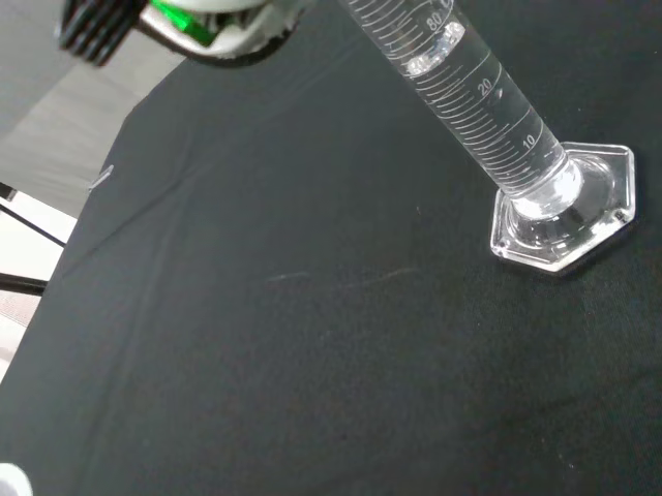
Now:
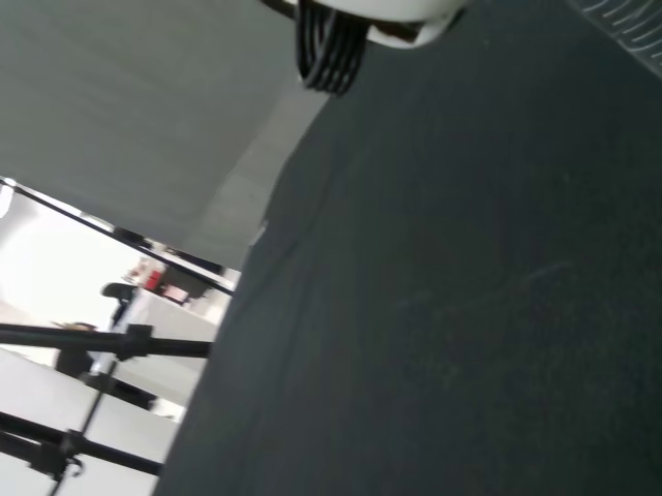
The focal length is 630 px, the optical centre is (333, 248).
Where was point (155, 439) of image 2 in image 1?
out of view
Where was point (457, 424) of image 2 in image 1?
[326, 371]
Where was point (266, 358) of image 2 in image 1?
[125, 305]
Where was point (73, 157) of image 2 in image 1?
out of view
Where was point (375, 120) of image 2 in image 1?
[247, 103]
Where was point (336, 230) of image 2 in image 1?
[205, 199]
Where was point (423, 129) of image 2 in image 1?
[299, 130]
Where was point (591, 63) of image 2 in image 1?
[442, 126]
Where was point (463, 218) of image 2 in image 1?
[336, 219]
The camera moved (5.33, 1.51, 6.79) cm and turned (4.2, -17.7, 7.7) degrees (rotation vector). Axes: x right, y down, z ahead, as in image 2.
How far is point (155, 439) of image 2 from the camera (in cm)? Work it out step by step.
Match in image 1: out of view, so can't triangulate
Depth: about 205.0 cm
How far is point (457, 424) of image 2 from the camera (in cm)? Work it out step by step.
Match in image 1: (326, 371)
Lens distortion: small
With the camera's turn undone = (326, 371) rotated by (-4.2, 17.7, -7.7) degrees = (549, 414)
Disparity in x = 549 - 457 = 92 px
Pixels from centre = 549 - 333 = 216 px
Depth = (focal length * move right - pixels from centre * move ahead) / disparity = (630 * 5.33 - 216 * 6.79) / 92 = (3357.9 - 1466.64) / 92 = 1891.26 / 92 = 20.6 cm
